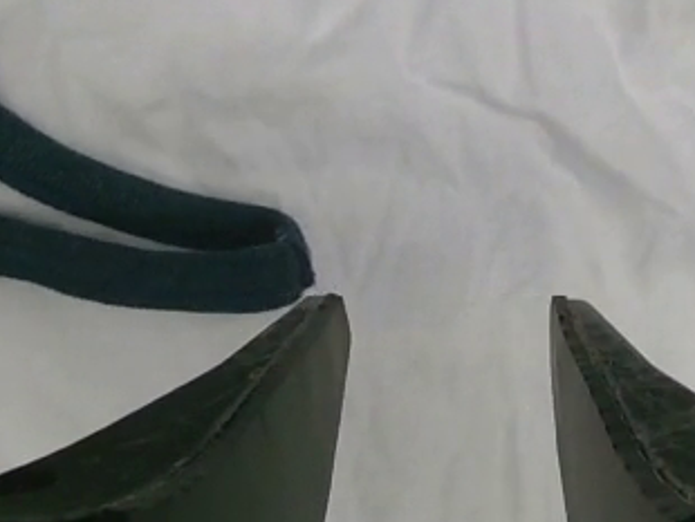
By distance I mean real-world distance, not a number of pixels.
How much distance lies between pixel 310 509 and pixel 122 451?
0.04 m

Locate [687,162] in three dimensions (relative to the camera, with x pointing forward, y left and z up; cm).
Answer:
(27.5, -11.1, 3.2)

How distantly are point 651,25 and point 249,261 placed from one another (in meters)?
0.15

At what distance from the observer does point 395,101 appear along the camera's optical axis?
9.75 inches

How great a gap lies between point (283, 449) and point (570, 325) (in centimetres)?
4.4

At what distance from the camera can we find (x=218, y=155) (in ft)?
0.78

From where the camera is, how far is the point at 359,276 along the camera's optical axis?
9.85 inches

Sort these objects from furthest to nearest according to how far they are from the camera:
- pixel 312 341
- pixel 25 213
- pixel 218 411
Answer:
pixel 25 213
pixel 312 341
pixel 218 411

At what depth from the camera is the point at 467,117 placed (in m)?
0.25

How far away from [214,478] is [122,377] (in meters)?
0.16

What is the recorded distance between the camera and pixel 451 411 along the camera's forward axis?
0.26 metres

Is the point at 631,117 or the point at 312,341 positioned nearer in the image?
the point at 312,341

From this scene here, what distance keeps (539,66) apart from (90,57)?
12.5 centimetres

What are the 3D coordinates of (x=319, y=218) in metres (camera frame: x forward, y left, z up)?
(0.246, 0.007, 0.012)

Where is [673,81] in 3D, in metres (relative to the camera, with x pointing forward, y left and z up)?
(0.270, -0.105, 0.058)

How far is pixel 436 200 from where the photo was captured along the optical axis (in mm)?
254

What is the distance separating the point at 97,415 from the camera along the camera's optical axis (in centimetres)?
23.6

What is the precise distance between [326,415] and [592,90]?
173 millimetres

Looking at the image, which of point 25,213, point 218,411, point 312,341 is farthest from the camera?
point 25,213

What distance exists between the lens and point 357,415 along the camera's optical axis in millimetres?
254

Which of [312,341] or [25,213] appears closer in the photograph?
[312,341]

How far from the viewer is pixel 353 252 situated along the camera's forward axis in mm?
249
